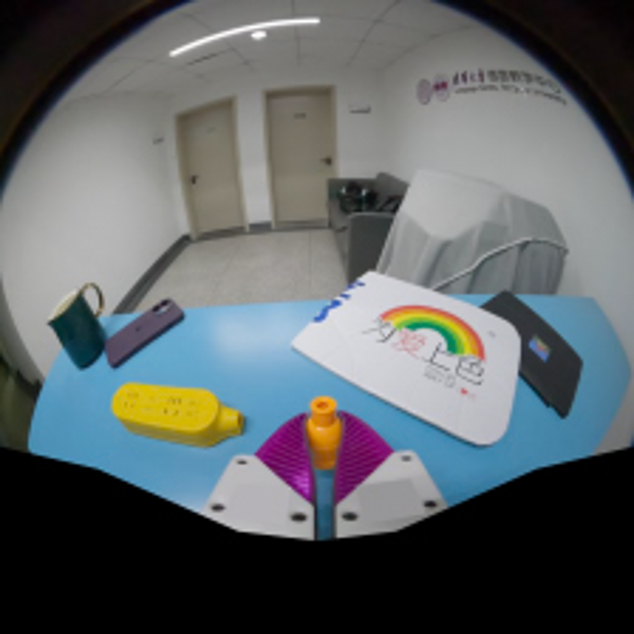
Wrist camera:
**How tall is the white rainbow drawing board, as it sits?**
18 mm.

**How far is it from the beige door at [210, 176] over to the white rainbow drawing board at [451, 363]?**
3765 mm.

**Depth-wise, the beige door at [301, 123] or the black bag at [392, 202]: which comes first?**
The black bag.

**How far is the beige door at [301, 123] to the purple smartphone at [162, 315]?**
3360 mm.

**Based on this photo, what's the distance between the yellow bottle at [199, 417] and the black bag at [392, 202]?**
2128 mm.

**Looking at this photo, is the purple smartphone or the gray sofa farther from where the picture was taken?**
The gray sofa.

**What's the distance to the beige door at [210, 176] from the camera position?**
2916 mm.

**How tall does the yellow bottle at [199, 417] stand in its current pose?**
33 mm.

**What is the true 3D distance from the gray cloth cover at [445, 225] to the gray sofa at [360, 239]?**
949 mm.

